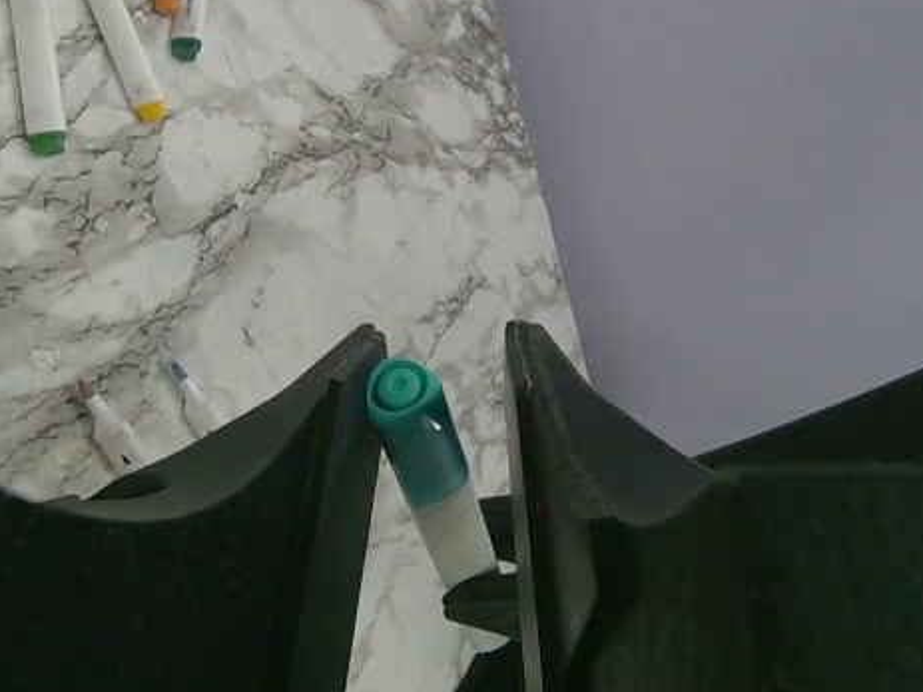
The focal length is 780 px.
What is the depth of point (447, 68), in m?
0.590
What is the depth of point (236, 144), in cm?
37.6
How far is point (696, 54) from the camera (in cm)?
66.8
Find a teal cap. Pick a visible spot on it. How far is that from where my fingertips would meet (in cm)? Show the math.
Where the fingertips would meet: at (443, 339), depth ≈ 14.9 cm
Teal cap: at (409, 415), depth ≈ 12.3 cm
Ahead = object depth − fingertip depth = 12.3 − 14.9 = -2.6 cm
Right of the fingertips ≈ -0.4 cm
Down from the fingertips ≈ 0.9 cm
Distance = √(ahead² + right² + down²) = √((-2.6)² + (-0.4)² + 0.9²) = 2.8 cm
